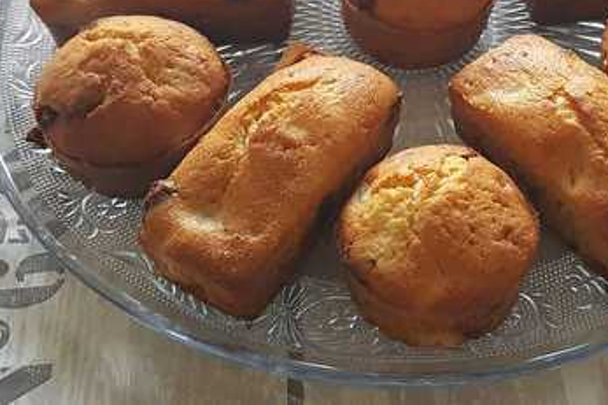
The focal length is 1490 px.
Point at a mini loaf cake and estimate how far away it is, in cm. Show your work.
Location: (267, 177)
Opposite edges: (176, 279), (368, 69)
Size in the image = √((368 − 176)² + (279 − 69)²) = 285 px
Actual size ≈ 9.3 cm
Distance from the camera = focal length × actual size ÷ size in the image = 1490 × 9.3 ÷ 285 = 48.6 cm
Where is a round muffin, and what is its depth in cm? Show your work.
Location: (437, 244)
Opposite edges: (402, 341), (472, 151)
Size in the image = √((472 − 402)² + (341 − 151)²) = 202 px
Actual size ≈ 6.3 cm
Distance from the camera = focal length × actual size ÷ size in the image = 1490 × 6.3 ÷ 202 = 46.5 cm
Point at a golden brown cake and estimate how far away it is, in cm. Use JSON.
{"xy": [584, 155], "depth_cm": 49.3}
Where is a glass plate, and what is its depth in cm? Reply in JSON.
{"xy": [318, 288], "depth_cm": 49.2}
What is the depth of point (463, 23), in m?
0.550
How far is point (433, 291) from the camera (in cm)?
46.1
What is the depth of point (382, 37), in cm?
55.3
